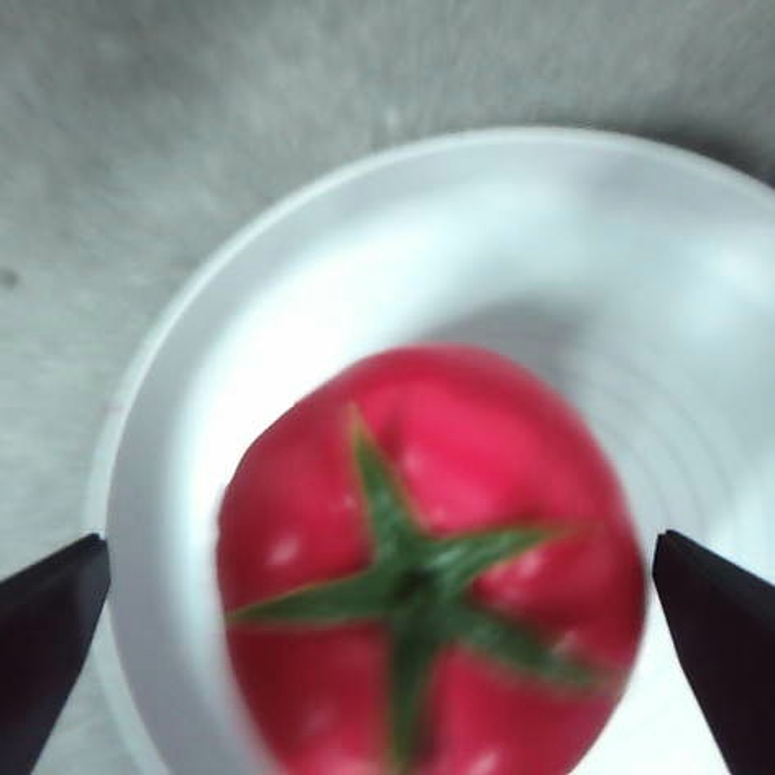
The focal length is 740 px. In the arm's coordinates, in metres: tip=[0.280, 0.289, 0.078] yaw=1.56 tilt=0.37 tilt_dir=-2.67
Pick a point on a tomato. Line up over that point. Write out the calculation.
Tomato: pixel (432, 564)
Spot straight below the gripper: (386, 556)
Gap right in the image ≈ 0.010 m
Gap up in the image ≈ 0.006 m
Image right, in the arm's axes = (cos(yaw), sin(yaw)) = (cos(1.56), sin(1.56)) = (0.011, 1.000)
Image up, in the arm's axes = (-sin(yaw), cos(yaw)) = (-1.000, 0.011)
Move = gap right · image right + gap up · image up = 0.010 · (0.011, 1.000) + 0.006 · (-1.000, 0.011) = (-0.006, 0.010) m
Goal = tip + move = (0.280, 0.289) + (-0.006, 0.010) = (0.274, 0.299) m
Length of the move = √((-0.006)² + 0.010²) = 0.012 m
Already lined up (within 0.02 m)? 0.012 < 0.02, so yes
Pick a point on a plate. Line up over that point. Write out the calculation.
Plate: pixel (335, 268)
Spot straight below the gripper: (386, 556)
Gap right in the image ≈ -0.020 m
Gap up in the image ≈ 0.053 m
Image right, in the arm's axes = (cos(yaw), sin(yaw)) = (cos(1.56), sin(1.56)) = (0.011, 1.000)
Image up, in the arm's axes = (-sin(yaw), cos(yaw)) = (-1.000, 0.011)
Move = gap right · image right + gap up · image up = -0.020 · (0.011, 1.000) + 0.053 · (-1.000, 0.011) = (-0.053, -0.019) m
Goal = tip + move = (0.280, 0.289) + (-0.053, -0.019) = (0.227, 0.270) m
Length of the move = √((-0.053)² + (-0.019)²) = 0.056 m
Already lined up (within 0.02 m)? 0.056 ≥ 0.02, so no
